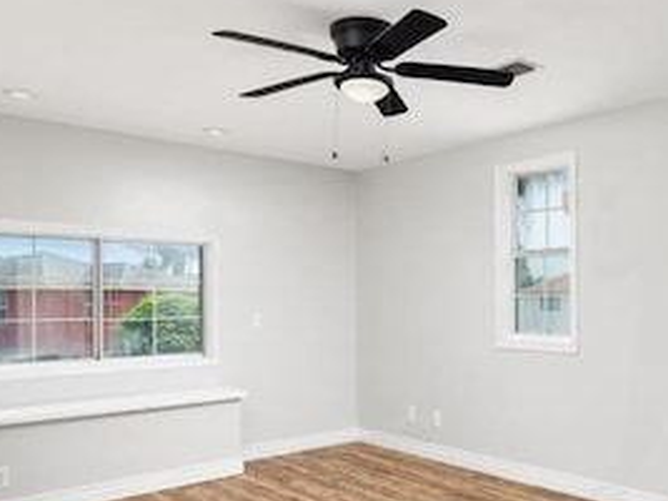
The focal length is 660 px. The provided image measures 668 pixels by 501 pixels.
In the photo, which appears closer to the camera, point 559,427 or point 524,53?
point 524,53

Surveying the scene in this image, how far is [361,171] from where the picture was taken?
6.42 meters

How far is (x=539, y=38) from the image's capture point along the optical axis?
10.1ft

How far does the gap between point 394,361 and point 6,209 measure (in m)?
3.10

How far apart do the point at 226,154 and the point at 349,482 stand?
9.31 feet

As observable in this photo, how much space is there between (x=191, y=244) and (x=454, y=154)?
226 cm

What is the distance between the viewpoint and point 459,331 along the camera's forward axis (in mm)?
5249

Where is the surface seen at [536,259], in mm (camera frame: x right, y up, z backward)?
(1540, -67, -4765)

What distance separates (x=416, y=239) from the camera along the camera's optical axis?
5.72m

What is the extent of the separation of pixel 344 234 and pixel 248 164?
109 centimetres

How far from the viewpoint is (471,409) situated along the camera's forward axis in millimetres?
5078

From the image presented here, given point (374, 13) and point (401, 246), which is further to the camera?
point (401, 246)

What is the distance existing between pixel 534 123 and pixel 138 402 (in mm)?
3429

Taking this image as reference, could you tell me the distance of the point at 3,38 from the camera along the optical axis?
11.8 ft

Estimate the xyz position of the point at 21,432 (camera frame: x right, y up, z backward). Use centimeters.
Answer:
(-186, -115, -450)

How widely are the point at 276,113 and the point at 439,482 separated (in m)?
2.82

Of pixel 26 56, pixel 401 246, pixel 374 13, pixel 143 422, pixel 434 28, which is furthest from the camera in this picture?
pixel 401 246

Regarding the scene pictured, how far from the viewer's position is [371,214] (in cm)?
626

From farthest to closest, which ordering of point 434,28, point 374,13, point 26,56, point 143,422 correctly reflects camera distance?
point 143,422
point 26,56
point 374,13
point 434,28

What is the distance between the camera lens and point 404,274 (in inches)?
230

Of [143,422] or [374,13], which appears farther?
[143,422]

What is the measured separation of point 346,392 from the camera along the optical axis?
628cm

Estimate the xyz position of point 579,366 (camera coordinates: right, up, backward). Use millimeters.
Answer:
(1685, -793, -4237)
